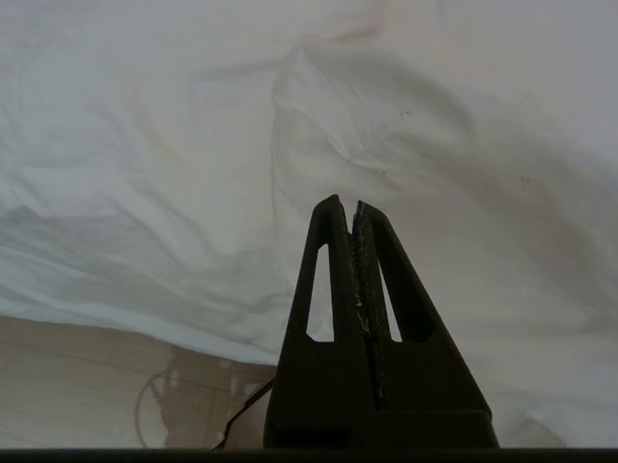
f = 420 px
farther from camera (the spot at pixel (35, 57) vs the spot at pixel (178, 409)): the spot at pixel (178, 409)
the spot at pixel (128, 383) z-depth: 1050 mm
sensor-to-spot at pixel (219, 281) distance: 358 mm
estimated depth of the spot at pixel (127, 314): 487 mm
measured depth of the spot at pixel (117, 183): 355 mm
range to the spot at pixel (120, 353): 1050 mm
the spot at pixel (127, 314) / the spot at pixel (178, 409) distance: 643 mm
